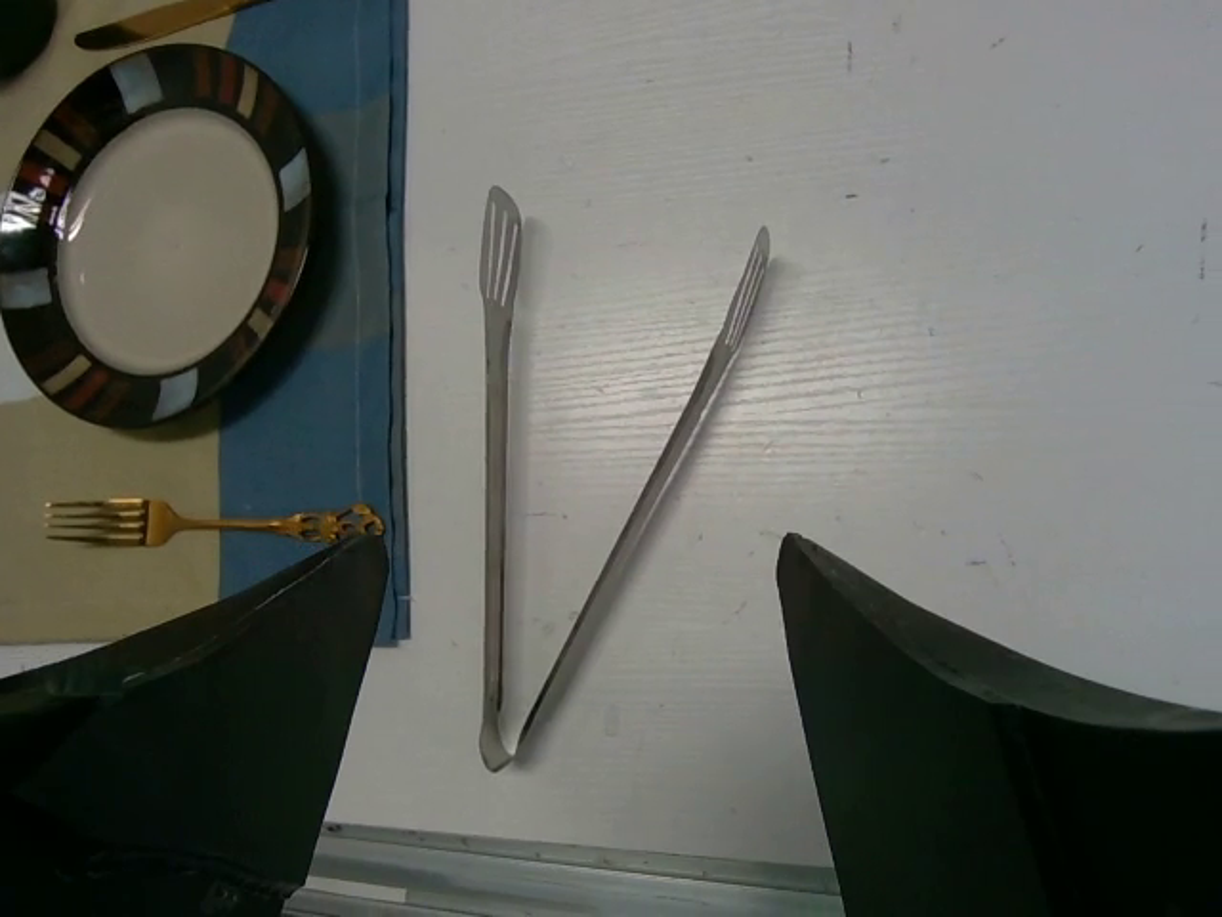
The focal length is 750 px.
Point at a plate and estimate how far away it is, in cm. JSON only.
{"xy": [155, 214], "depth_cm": 44.0}
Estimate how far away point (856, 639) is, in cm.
10.5
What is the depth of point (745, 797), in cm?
33.2
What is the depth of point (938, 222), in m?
0.333
